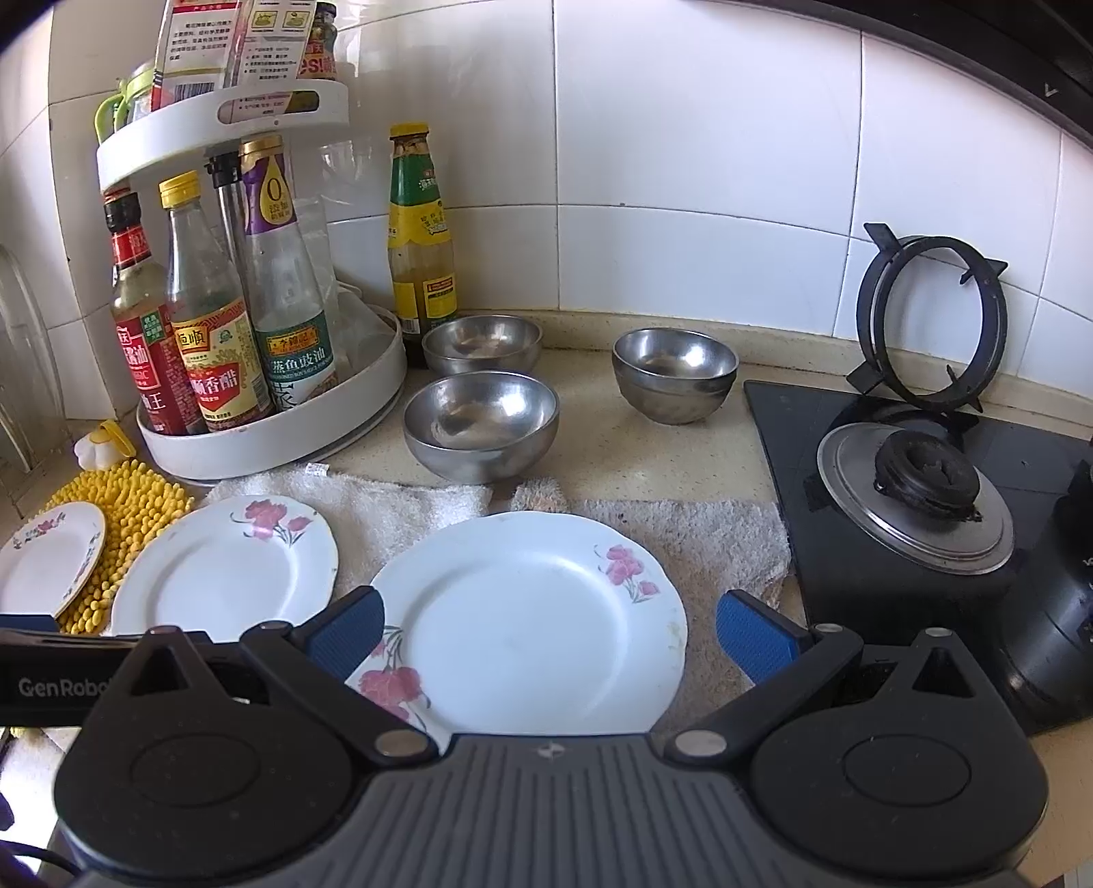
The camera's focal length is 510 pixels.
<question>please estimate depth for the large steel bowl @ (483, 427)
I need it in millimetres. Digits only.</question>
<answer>385</answer>
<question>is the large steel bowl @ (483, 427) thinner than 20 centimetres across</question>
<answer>Yes</answer>
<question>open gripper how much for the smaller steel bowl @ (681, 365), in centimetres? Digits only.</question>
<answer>10.1</answer>
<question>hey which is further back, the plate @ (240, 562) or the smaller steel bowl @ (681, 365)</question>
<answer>smaller steel bowl</answer>
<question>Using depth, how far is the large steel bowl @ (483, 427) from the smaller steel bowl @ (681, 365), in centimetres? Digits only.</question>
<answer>19.7</answer>
